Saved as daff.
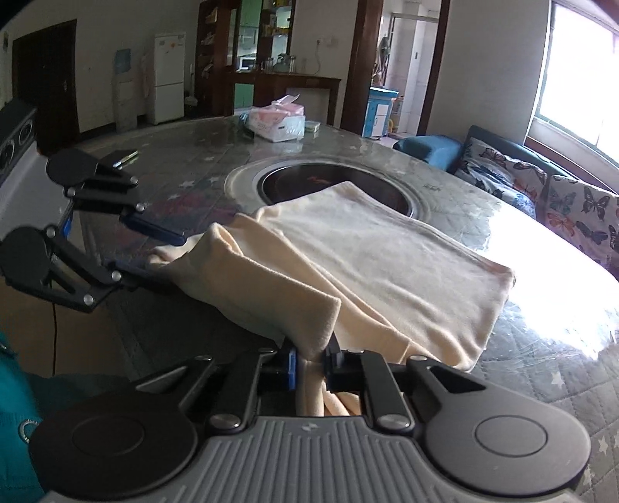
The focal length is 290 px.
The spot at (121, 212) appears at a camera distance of 7.7 inches.
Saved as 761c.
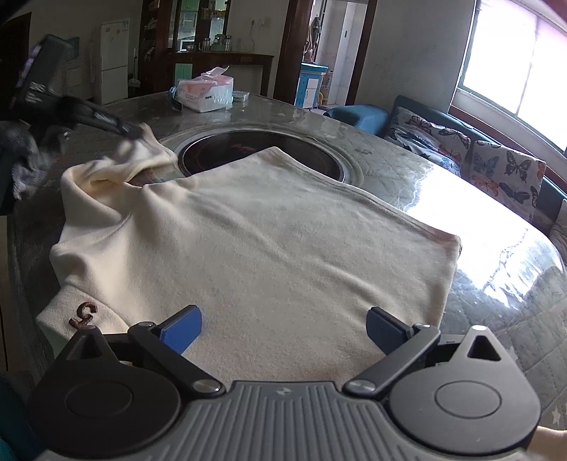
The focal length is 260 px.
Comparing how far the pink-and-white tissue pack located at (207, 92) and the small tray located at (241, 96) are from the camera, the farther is the small tray.
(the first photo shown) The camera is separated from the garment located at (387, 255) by 11.7 inches.
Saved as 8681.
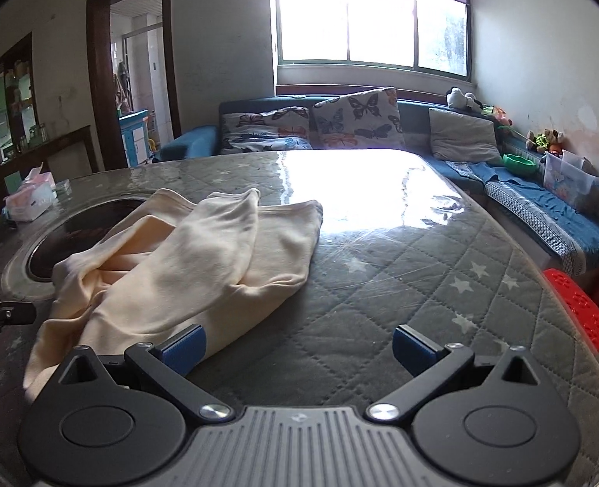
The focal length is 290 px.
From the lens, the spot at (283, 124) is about 72.4 inches away.
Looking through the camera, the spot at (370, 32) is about 87.8 inches away.
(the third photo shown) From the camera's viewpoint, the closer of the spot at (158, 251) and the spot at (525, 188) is the spot at (158, 251).
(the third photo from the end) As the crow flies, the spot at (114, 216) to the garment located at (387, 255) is 13.6 inches.
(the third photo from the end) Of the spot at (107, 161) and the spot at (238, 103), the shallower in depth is the spot at (107, 161).
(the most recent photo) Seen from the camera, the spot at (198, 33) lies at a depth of 64.9 inches.
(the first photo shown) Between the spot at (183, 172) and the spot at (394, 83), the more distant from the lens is the spot at (394, 83).
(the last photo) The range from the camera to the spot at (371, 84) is 95.0 inches.
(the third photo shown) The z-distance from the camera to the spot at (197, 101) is 76.5 inches.
